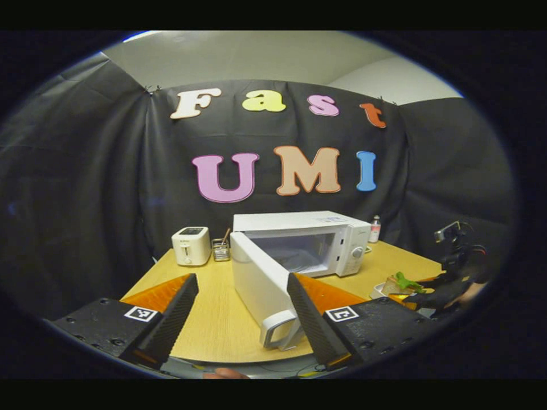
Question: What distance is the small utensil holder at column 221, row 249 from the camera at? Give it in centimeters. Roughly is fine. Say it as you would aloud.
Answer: seventy-three centimetres

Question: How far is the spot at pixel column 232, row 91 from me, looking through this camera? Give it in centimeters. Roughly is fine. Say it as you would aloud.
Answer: seventy-five centimetres

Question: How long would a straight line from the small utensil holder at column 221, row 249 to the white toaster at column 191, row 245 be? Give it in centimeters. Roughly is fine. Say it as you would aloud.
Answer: fifteen centimetres

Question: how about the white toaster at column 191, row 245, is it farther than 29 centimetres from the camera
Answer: yes

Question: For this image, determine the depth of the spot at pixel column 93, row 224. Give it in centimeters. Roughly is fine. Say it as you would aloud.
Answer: forty-four centimetres

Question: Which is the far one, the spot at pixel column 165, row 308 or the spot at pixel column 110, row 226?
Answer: the spot at pixel column 110, row 226

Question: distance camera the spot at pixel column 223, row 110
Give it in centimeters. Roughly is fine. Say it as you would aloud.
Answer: seventy-six centimetres

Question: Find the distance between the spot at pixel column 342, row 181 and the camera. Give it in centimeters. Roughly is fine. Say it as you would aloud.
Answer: eighty-eight centimetres

